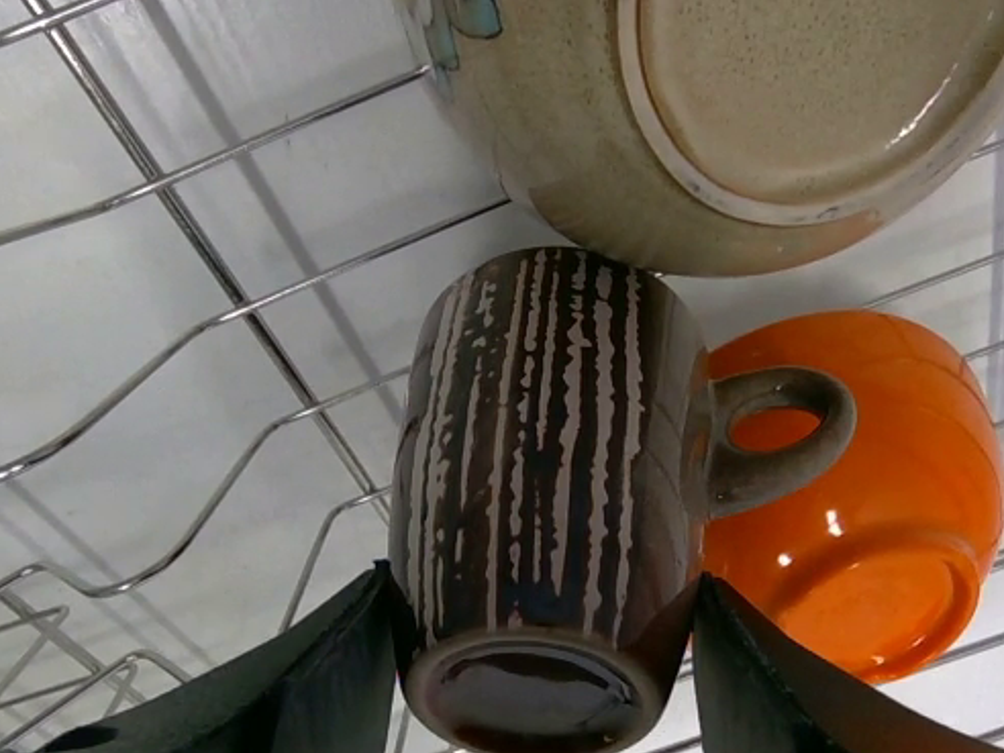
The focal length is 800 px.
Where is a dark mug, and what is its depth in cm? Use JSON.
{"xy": [568, 456], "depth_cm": 12.4}
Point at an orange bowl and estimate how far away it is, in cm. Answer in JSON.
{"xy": [866, 564], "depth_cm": 18.8}
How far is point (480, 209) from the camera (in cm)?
19.9
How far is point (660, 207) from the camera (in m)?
0.12
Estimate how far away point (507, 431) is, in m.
0.13
